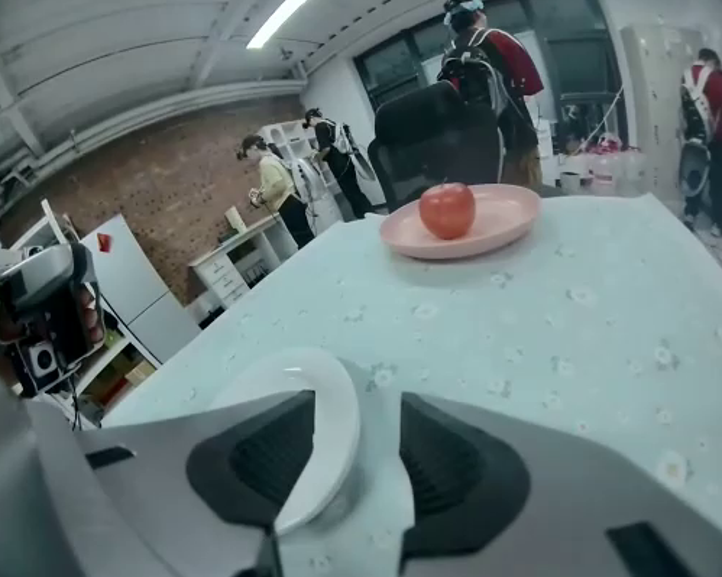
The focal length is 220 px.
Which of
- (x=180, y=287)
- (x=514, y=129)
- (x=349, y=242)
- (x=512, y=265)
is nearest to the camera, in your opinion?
(x=512, y=265)

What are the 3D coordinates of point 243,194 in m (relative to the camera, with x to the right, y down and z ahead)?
(-1.623, -1.308, 2.681)

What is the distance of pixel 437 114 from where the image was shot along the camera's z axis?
63.4 centimetres

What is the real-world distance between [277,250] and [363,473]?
3.079 meters

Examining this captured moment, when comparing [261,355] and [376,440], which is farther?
[261,355]

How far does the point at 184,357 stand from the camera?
0.314 metres

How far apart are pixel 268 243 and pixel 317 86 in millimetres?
2902

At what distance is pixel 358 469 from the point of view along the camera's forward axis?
118mm

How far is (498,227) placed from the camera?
277 millimetres

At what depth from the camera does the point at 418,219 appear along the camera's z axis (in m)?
0.404

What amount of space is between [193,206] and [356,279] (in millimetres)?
2967

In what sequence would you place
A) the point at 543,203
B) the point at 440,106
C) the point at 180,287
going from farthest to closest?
the point at 180,287, the point at 440,106, the point at 543,203

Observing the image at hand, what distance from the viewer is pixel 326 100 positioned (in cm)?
301.0

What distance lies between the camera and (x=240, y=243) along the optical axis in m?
2.339

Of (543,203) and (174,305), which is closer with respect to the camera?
(543,203)

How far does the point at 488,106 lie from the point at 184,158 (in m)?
3.154

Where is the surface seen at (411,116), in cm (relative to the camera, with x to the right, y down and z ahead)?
(18.8, -63.1, 67.1)

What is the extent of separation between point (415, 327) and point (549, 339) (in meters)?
0.113

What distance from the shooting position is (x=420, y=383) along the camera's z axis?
6.09 inches

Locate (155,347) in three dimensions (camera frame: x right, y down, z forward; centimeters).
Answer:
(-193.4, 56.4, 156.8)

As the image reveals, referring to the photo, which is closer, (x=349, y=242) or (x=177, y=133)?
(x=349, y=242)

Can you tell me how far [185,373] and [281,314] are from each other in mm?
185

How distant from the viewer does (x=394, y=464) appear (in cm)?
11.4
